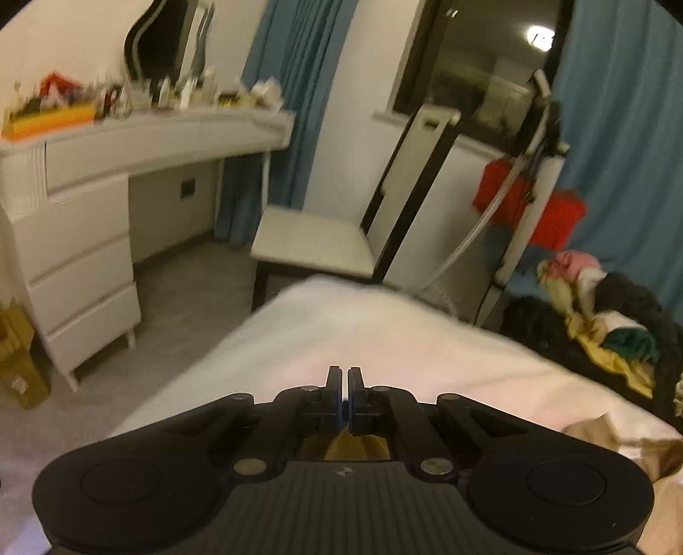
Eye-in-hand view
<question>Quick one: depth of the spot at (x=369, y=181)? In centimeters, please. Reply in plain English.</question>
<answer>The camera is separated from the spot at (x=369, y=181) by 144.7 cm.</answer>
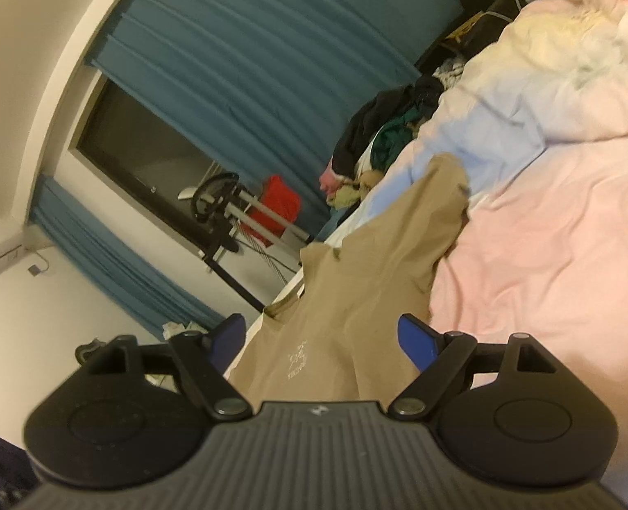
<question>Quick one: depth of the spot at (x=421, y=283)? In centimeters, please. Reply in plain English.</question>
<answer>The camera is separated from the spot at (x=421, y=283) by 31.0 cm.</answer>
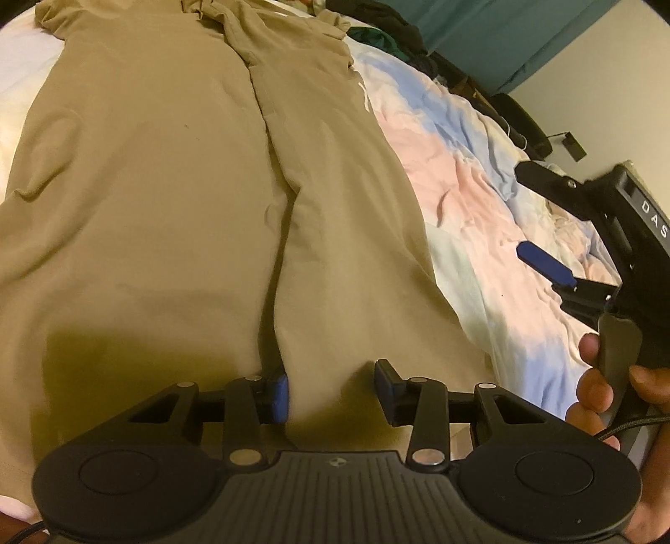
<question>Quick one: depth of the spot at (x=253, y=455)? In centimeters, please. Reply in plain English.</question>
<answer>The camera is separated from the spot at (x=253, y=455) by 6.1 cm.</answer>
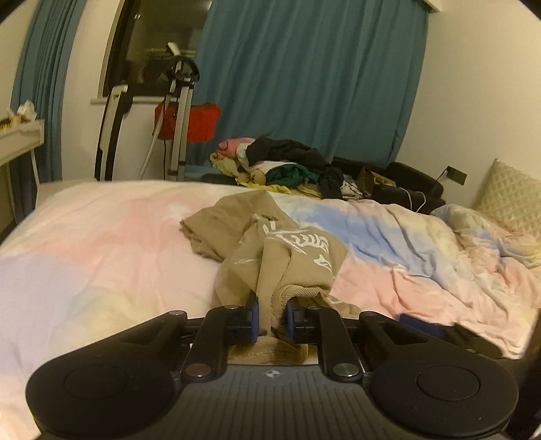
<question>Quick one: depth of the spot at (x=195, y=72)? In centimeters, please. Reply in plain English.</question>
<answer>The camera is separated from the spot at (x=195, y=72) by 97.9 cm.</answer>
